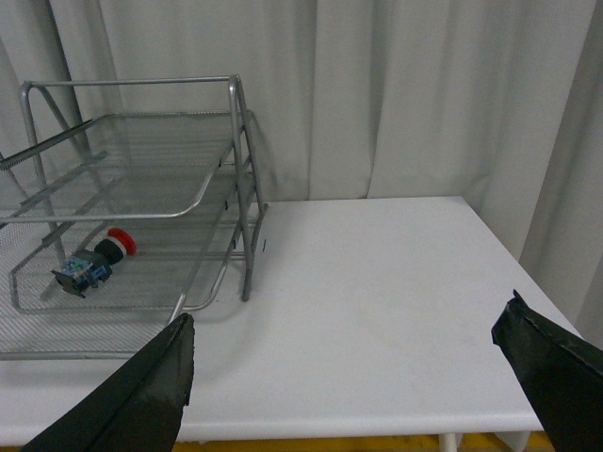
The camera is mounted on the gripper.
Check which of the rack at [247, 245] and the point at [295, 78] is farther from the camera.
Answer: The point at [295, 78] sits farther back.
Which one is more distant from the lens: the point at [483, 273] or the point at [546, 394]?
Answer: Probably the point at [483, 273].
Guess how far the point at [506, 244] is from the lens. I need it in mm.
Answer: Around 737 millimeters.
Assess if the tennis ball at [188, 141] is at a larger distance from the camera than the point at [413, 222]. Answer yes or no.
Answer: There isn't a tennis ball in this view.
